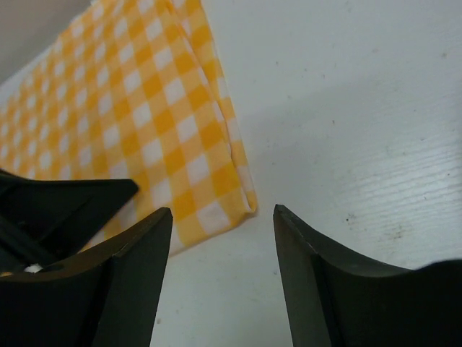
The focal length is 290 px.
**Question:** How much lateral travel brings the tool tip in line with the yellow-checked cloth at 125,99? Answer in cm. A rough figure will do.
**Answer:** 13 cm left

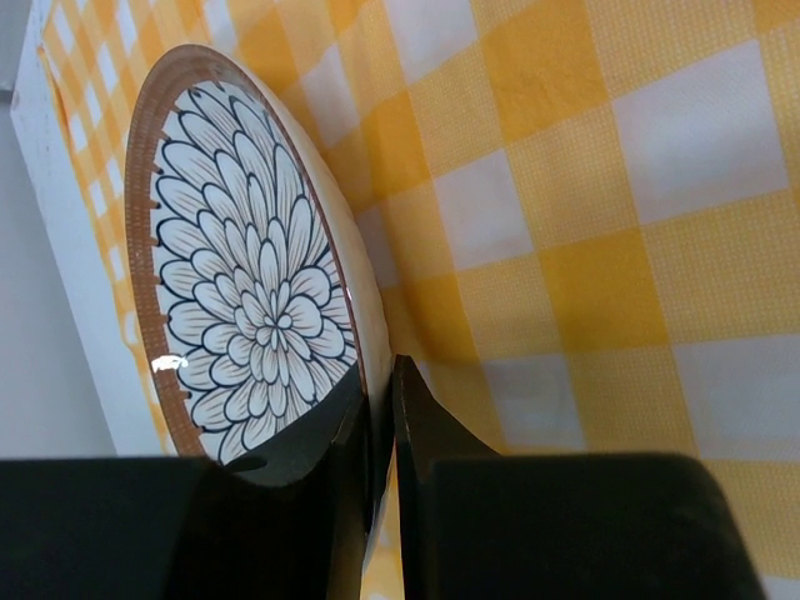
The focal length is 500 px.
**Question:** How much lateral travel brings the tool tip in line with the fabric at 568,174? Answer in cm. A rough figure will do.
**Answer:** 4 cm right

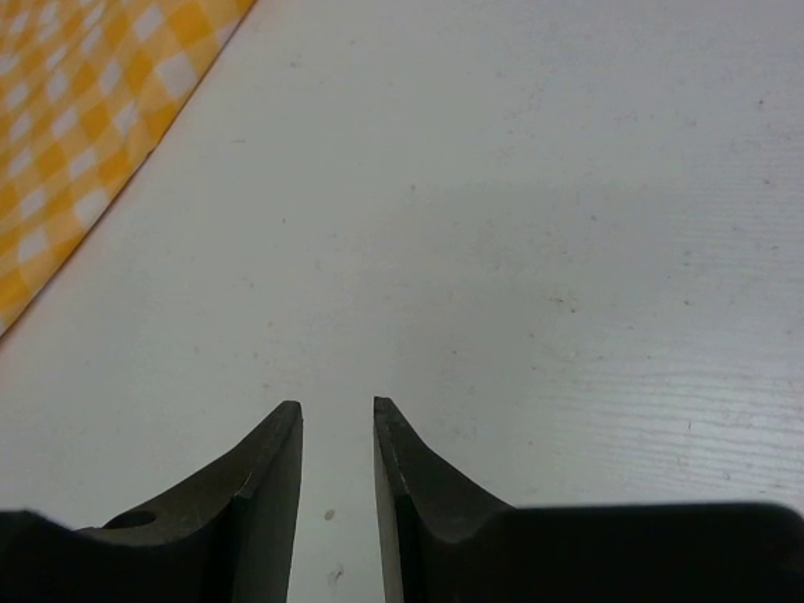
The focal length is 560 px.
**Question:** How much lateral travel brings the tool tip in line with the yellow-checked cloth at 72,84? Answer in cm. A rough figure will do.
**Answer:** 23 cm left

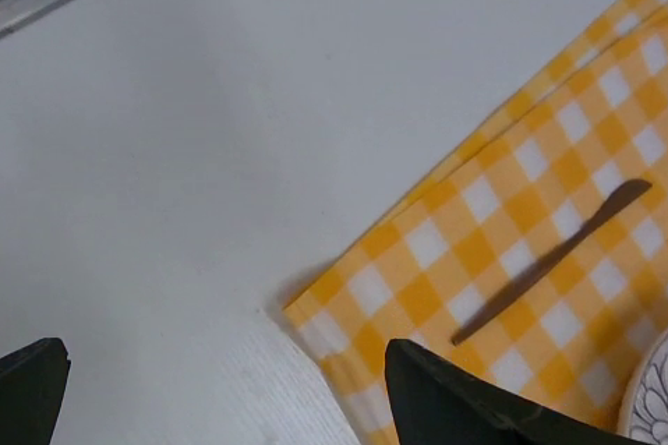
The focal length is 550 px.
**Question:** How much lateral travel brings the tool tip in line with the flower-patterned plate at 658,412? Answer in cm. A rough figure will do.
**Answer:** 28 cm right

